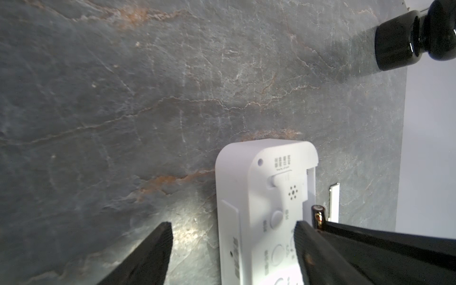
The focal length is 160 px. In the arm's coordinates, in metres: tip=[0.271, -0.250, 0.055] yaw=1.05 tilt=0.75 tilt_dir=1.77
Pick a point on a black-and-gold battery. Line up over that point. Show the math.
Black-and-gold battery: at (318, 215)
Spot straight below the gripper: (202, 208)
Error right in the image: about 0.058 m
Error up in the image: about 0.002 m
Image right, in the arm's axes = (cos(yaw), sin(yaw)) = (cos(1.05), sin(1.05)) = (0.498, 0.867)
Image up, in the arm's axes = (-sin(yaw), cos(yaw)) = (-0.867, 0.498)
Move = error right * image right + error up * image up = 0.058 * (0.498, 0.867) + 0.002 * (-0.867, 0.498) = (0.027, 0.051) m
Target = tip + move = (0.271, -0.250) + (0.027, 0.051) = (0.298, -0.199) m
Length of the move = sqrt(0.027^2 + 0.051^2) = 0.058 m
Lined up to begin with (within 0.02 m)? 0.058 >= 0.02, so no
